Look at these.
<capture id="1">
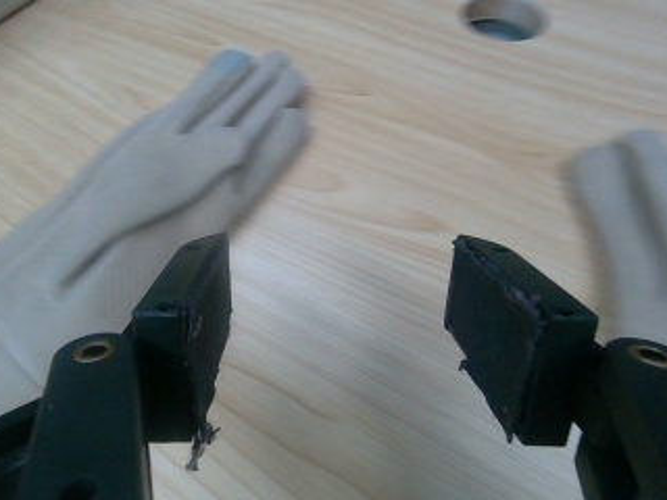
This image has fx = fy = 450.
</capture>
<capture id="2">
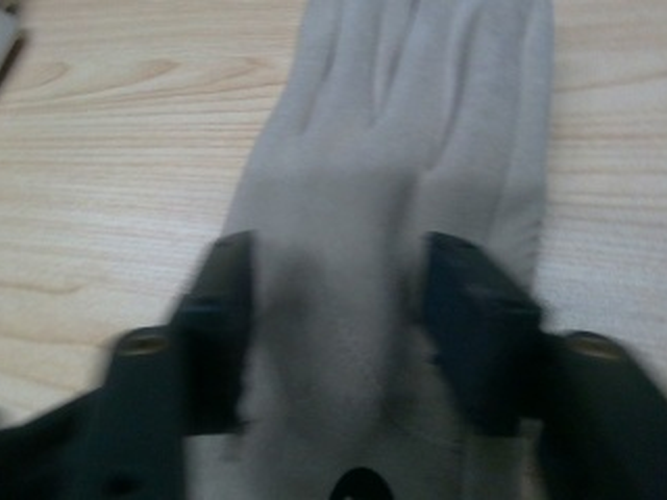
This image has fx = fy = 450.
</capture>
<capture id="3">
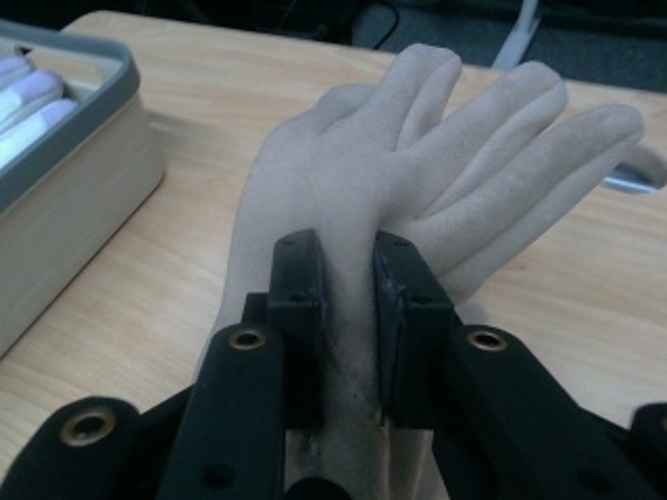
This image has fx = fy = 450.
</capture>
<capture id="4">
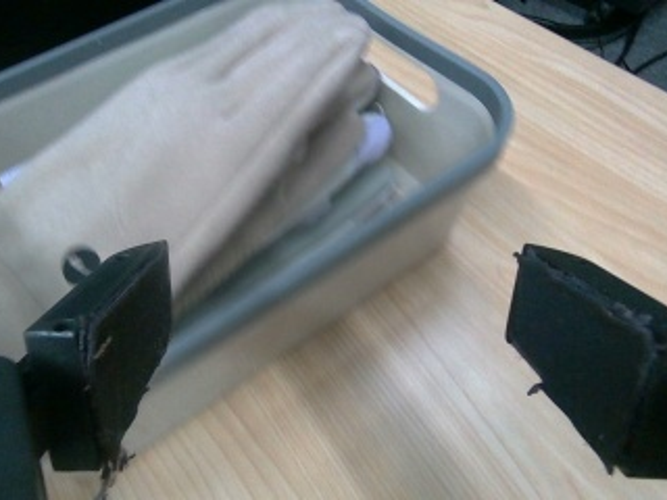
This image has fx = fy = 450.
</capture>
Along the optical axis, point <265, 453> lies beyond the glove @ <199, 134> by 0.035 meters.
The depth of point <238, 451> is 0.209 meters.
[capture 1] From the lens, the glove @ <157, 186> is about 0.185 meters away.
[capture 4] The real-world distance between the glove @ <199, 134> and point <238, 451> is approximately 0.144 meters.
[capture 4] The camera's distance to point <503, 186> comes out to 0.290 meters.
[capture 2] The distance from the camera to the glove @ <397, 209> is 0.104 meters.
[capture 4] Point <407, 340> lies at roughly 0.238 meters from the camera.
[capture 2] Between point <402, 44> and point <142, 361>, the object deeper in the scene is point <402, 44>.
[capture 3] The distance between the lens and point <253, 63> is 0.408 meters.
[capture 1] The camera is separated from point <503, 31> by 0.288 meters.
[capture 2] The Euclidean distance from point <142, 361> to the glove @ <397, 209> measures 0.064 meters.
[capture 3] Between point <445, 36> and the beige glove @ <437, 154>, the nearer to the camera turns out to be the beige glove @ <437, 154>.
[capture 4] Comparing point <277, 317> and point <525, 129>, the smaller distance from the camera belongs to point <277, 317>.
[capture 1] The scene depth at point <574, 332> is 0.069 meters.
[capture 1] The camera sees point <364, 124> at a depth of 0.236 meters.
